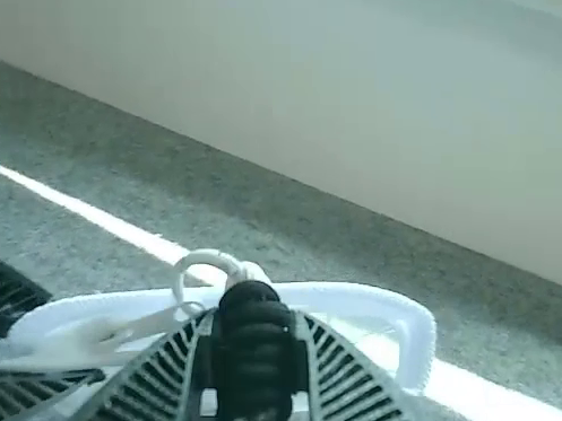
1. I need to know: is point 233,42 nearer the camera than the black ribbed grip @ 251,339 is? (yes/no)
no
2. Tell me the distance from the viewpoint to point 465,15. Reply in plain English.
Measured from the camera, point 465,15 is 44.4 cm away.
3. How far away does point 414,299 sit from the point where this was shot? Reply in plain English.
The depth of point 414,299 is 45.1 cm.
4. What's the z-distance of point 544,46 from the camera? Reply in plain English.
The depth of point 544,46 is 43.4 cm.
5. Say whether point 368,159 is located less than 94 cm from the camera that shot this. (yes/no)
yes
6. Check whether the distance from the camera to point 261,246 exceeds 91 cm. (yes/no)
no
